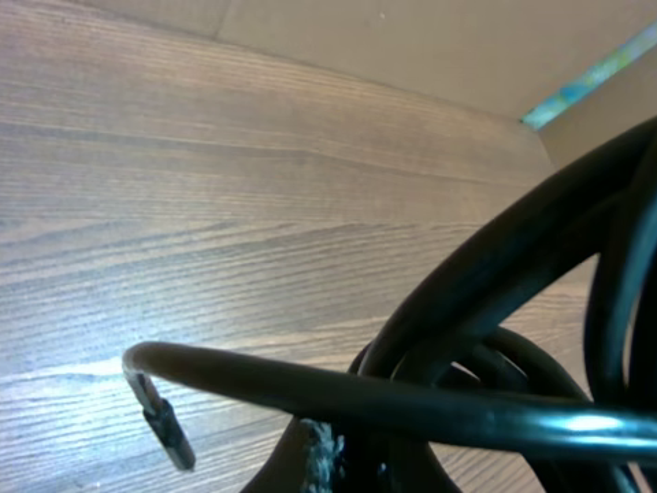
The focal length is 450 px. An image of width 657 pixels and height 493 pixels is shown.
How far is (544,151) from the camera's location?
94.2cm

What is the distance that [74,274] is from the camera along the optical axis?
36.7 centimetres

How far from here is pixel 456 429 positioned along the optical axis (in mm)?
59

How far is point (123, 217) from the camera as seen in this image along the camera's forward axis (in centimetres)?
40.7

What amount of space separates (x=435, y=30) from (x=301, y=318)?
1.547ft

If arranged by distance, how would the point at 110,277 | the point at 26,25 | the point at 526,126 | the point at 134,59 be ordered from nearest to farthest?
the point at 110,277
the point at 26,25
the point at 134,59
the point at 526,126

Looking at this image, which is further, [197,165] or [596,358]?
[197,165]

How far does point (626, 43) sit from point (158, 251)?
2.936 ft

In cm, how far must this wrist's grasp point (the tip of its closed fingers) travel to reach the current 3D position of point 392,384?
3.3

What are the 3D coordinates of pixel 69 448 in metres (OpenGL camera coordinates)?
(-0.177, -0.139, -0.317)

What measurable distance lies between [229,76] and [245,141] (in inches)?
3.75

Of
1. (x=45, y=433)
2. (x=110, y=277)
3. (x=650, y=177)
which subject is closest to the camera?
(x=650, y=177)

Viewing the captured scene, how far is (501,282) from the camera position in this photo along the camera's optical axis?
0.076 metres

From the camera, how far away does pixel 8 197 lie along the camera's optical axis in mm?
367

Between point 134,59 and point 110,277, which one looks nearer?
point 110,277

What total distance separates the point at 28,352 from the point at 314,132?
0.389m

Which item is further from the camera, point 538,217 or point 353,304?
point 353,304

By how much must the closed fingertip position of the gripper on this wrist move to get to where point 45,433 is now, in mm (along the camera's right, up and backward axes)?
(-198, -93, -220)

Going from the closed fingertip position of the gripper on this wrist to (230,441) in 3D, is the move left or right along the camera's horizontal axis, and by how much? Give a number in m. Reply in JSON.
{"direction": "left", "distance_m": 0.086}

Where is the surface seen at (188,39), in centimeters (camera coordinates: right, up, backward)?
(-16.5, 24.5, -53.8)

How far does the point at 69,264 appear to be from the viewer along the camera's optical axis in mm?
368

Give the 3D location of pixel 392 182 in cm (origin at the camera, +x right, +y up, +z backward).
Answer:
(9.0, 8.9, -62.1)

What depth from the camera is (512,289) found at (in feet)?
0.250

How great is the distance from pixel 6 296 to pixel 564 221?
0.383 metres

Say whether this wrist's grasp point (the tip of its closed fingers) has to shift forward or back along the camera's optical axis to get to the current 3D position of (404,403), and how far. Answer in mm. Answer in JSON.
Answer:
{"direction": "back", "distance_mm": 33}

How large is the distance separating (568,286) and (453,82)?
1.355ft

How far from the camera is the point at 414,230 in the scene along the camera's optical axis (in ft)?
1.977
